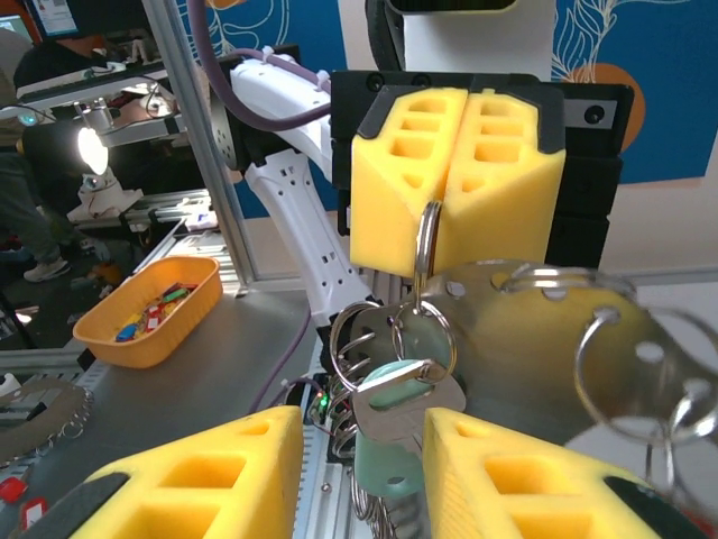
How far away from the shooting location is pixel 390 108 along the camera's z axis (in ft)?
0.397

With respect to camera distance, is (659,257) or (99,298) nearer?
(659,257)

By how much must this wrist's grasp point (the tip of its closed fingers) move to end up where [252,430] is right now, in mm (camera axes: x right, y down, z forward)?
(-20, -5, -15)

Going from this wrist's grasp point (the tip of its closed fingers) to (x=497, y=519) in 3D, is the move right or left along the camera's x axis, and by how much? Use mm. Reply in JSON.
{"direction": "right", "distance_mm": 16}

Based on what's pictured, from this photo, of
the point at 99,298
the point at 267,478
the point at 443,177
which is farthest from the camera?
the point at 99,298

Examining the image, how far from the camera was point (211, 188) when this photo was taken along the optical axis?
758mm

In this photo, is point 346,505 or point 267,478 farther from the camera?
point 346,505

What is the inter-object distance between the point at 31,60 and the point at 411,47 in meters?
0.832

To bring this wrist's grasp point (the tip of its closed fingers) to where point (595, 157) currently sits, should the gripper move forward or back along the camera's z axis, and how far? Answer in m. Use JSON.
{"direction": "forward", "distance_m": 0.053}

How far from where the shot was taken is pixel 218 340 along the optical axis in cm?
72.2

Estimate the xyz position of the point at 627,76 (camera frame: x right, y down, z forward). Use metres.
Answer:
(0.385, -0.274, 0.621)

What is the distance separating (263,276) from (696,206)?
2.500ft

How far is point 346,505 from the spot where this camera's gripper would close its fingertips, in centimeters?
42.5

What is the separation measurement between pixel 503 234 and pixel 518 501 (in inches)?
2.09

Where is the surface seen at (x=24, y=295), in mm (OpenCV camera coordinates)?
(-2042, 162, 2678)

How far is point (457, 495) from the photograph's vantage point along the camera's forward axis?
65mm

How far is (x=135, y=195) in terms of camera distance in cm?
128.3

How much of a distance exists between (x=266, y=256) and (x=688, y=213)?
73.9 centimetres

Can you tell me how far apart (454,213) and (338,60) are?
2.110ft

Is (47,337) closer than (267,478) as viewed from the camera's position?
No

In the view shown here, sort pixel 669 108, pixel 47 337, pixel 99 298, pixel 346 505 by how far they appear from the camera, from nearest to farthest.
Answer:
pixel 346 505 < pixel 669 108 < pixel 47 337 < pixel 99 298

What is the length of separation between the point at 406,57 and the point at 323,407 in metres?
0.453

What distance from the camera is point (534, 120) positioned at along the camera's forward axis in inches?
4.35

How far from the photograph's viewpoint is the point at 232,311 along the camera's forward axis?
0.784 metres

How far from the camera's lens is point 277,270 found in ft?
2.804

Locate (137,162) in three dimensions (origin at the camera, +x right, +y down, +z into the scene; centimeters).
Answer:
(-60.8, -29.7, 121.4)

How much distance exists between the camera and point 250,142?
0.456 m
